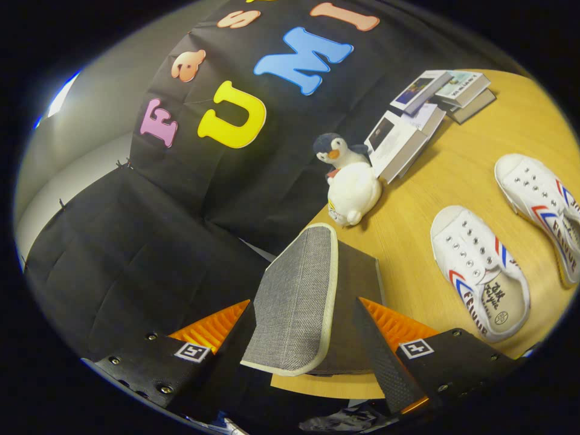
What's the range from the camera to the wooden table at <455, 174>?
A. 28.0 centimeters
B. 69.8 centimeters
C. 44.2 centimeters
A

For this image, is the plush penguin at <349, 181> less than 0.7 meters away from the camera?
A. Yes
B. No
A

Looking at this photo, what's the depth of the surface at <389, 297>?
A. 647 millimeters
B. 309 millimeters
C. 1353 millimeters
B

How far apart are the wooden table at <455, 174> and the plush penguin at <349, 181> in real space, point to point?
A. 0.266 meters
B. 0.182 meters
A

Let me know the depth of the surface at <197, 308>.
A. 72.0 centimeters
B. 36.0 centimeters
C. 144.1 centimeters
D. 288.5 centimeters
A

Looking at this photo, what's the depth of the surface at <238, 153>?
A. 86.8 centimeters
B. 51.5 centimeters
A

